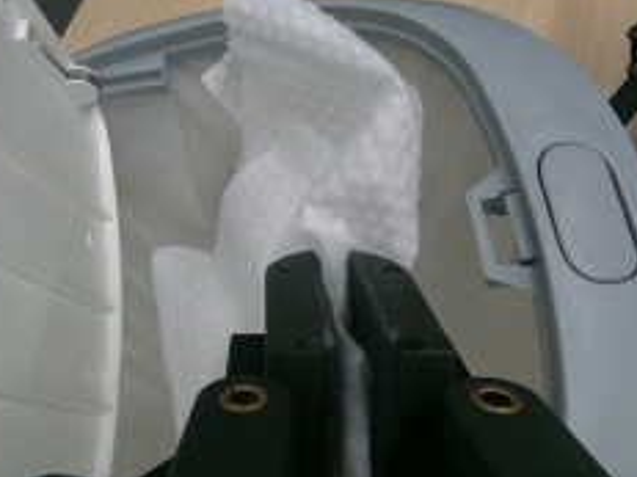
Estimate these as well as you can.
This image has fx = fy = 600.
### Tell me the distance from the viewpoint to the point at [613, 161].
Around 6.7 in

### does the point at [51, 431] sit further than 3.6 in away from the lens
Yep

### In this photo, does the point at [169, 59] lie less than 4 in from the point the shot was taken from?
Nope

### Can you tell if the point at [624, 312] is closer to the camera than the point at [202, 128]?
Yep

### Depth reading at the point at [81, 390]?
Around 6.6 in

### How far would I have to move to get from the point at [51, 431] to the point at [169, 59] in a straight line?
Around 5.0 in

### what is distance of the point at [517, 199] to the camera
Around 6.6 in

